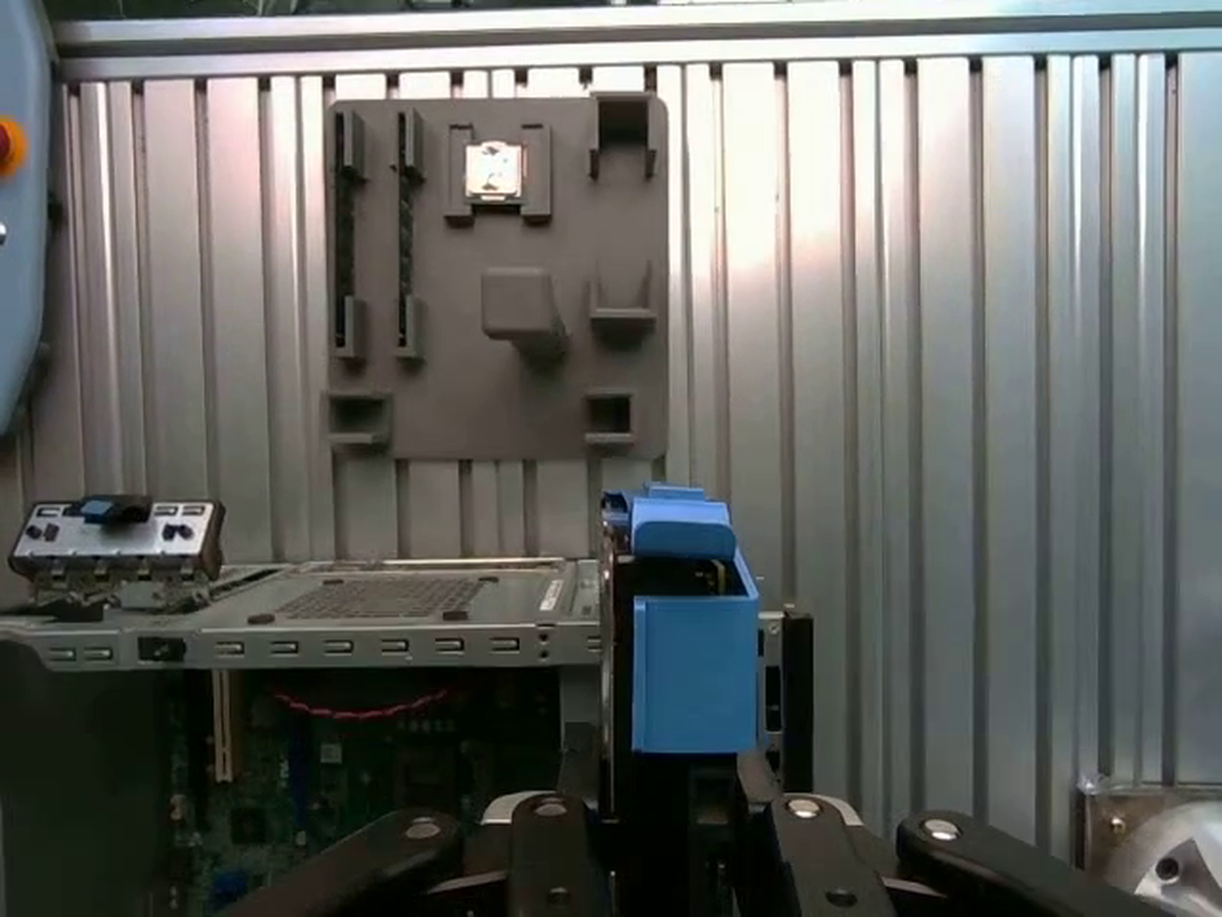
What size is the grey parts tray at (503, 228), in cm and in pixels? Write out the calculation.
Real span ≈ 21.6 cm
Edges: (497, 100), (497, 457)
Span in pixels = 457 − 100 = 357 px
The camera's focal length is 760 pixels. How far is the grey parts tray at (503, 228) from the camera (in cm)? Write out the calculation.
Distance = focal length × real span / span in pixels = 760 × 21.6 / 357 = 46.0 cm
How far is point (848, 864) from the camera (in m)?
0.097
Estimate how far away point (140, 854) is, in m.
0.433
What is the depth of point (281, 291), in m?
0.467
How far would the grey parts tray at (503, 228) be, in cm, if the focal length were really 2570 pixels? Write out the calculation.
Distance = focal length × real span / span in pixels = 2570 × 21.6 / 357 = 155.5 cm
